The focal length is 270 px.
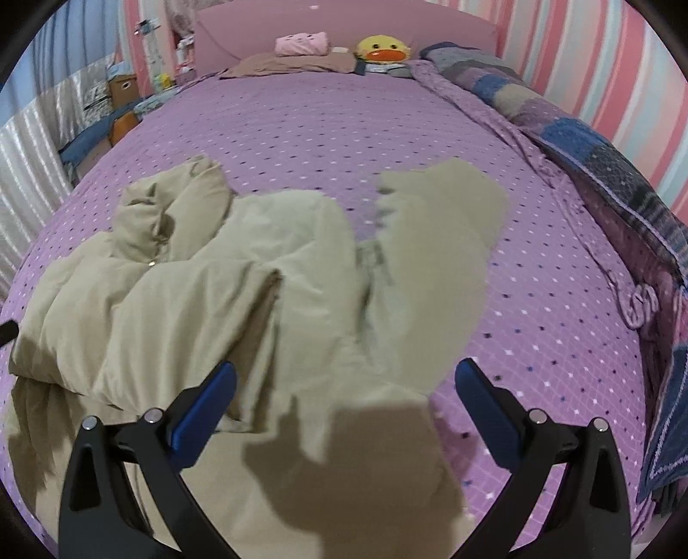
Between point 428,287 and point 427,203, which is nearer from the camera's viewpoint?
point 428,287

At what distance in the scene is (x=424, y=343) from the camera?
0.19 meters

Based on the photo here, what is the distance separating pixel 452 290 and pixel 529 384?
6.76 inches

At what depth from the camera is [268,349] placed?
0.19m

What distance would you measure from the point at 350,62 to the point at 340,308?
4.756 feet

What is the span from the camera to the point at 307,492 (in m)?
0.14

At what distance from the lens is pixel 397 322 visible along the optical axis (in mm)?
195

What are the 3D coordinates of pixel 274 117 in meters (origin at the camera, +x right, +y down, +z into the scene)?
(-0.187, -0.445, 0.593)

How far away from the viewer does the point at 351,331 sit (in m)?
0.20

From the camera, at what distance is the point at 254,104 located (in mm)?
674

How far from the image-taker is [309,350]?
7.63 inches

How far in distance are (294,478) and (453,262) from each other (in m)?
0.22

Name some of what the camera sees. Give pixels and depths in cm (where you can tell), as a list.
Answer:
- stand-up collar (172,207): 27.6 cm
- beige padded jacket (180,302): 19.0 cm
- bed (344,128): 55.5 cm
- yellow duck plush (384,48)

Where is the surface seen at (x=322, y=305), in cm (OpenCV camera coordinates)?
(-1.8, 1.7, 20.9)

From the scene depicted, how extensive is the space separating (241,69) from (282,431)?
1.59 m

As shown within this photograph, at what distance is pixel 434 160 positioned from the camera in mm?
498

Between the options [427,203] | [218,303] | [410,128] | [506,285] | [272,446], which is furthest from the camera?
[410,128]

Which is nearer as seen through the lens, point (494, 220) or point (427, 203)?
point (427, 203)
